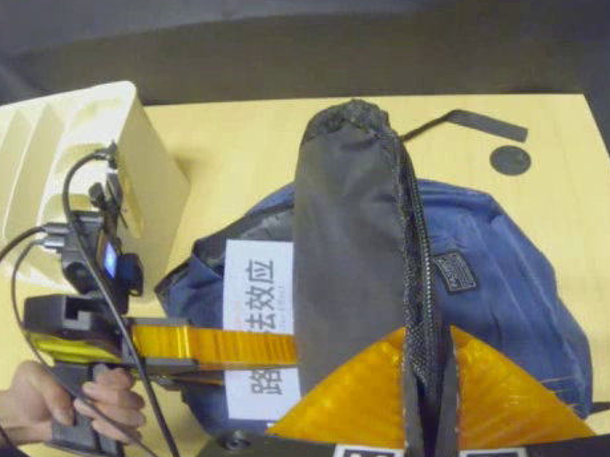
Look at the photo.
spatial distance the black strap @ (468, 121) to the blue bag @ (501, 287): 32.3 cm
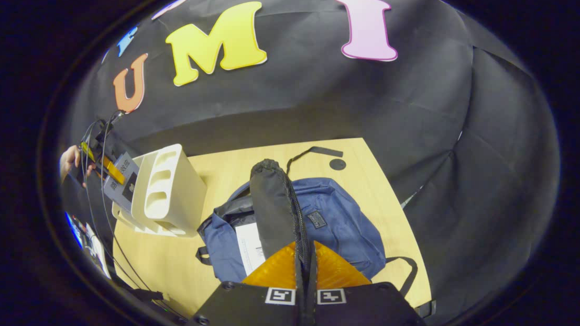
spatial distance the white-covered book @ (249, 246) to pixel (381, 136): 62.2 cm
